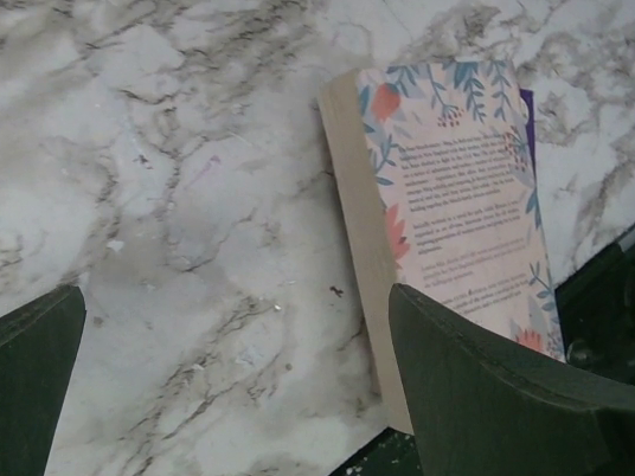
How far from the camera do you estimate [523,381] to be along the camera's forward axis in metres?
0.084

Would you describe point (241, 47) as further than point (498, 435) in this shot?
Yes

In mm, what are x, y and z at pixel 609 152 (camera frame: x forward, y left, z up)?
(452, -240, 72)

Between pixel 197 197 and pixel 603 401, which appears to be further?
pixel 197 197

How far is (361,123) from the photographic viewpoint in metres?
0.267

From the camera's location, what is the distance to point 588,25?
17.56 inches

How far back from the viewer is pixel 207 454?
0.269 meters

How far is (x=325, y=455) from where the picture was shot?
305 millimetres

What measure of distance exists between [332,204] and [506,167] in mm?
107

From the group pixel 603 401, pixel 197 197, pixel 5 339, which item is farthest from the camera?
pixel 197 197

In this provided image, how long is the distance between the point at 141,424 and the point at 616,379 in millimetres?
371

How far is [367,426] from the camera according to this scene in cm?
32.1

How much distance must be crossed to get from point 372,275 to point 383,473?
0.133 m

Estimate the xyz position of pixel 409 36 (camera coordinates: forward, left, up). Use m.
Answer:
(0.349, -0.060, 0.135)

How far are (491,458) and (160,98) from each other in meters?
0.234

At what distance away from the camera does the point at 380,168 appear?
0.271 m

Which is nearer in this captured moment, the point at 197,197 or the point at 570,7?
the point at 197,197

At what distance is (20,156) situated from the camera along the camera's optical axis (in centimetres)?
22.8

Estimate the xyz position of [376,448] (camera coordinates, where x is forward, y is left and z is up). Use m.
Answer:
(0.325, -0.035, -0.130)

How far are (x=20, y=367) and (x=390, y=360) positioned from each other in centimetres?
22.2

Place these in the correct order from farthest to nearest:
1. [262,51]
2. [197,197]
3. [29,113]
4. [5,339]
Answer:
1. [262,51]
2. [197,197]
3. [29,113]
4. [5,339]

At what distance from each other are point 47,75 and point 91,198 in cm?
6.4

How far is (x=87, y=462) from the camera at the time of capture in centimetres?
23.9
